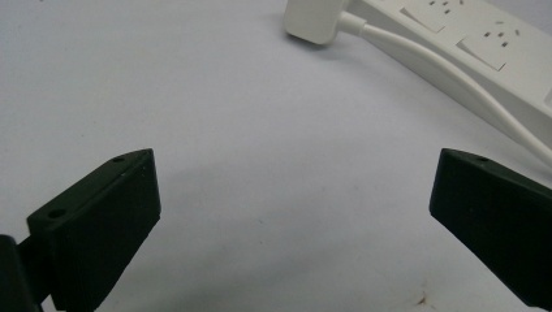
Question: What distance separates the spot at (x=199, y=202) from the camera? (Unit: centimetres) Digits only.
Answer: 13.1

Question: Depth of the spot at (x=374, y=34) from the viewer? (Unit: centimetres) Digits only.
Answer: 17.6

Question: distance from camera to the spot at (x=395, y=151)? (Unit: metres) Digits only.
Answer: 0.160

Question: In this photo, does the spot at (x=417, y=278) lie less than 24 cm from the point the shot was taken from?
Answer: yes

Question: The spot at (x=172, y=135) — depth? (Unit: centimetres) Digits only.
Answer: 14.8

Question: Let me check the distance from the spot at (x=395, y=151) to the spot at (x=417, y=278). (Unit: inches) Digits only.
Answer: 2.7

